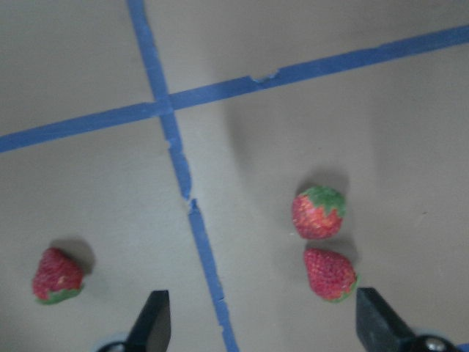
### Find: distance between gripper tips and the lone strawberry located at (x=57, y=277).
Approx. 140 millimeters

